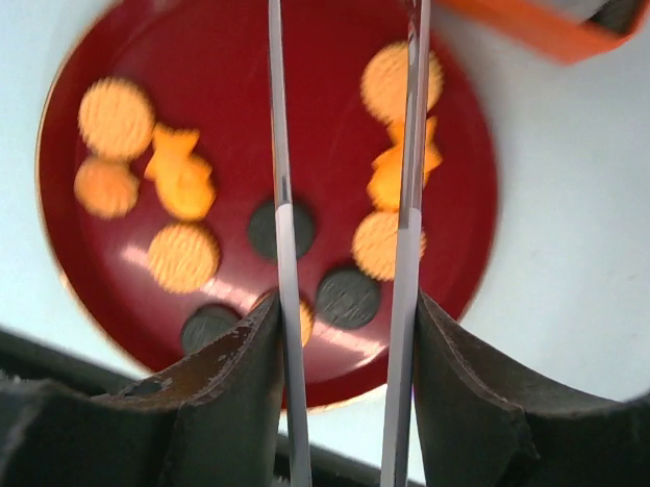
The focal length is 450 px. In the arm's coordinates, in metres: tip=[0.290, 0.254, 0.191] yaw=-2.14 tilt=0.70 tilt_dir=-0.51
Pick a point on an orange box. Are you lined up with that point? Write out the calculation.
Orange box: at (569, 41)
Going straight down, the gripper lands at: (362, 229)
Error right in the image ≈ 0.116 m
Error up in the image ≈ 0.112 m
Image right, in the arm's axes = (cos(yaw), sin(yaw)) = (cos(-2.14), sin(-2.14)) = (-0.539, -0.842)
Image up, in the arm's axes = (-sin(yaw), cos(yaw)) = (0.842, -0.539)
Move = error right × image right + error up × image up = 0.116 × (-0.539, -0.842) + 0.112 × (0.842, -0.539) = (0.032, -0.158) m
Goal = tip + move = (0.290, 0.254) + (0.032, -0.158) = (0.322, 0.096) m
Distance to move = √(0.032² + (-0.158)²) = 0.161 m
Lined up (within 0.02 m)? 0.161 ≥ 0.02, so no
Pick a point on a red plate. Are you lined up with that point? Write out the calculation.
Red plate: at (185, 46)
Going straight down, the gripper lands at: (362, 229)
Error right in the image ≈ -0.114 m
Error up in the image ≈ 0.119 m
Image right, in the arm's axes = (cos(yaw), sin(yaw)) = (cos(-2.14), sin(-2.14)) = (-0.539, -0.842)
Image up, in the arm's axes = (-sin(yaw), cos(yaw)) = (0.842, -0.539)
Move = error right × image right + error up × image up = -0.114 × (-0.539, -0.842) + 0.119 × (0.842, -0.539) = (0.162, 0.032) m
Goal = tip + move = (0.290, 0.254) + (0.162, 0.032) = (0.452, 0.286) m
Distance to move = √(0.162² + 0.032²) = 0.165 m
Lined up (within 0.02 m)? 0.165 ≥ 0.02, so no
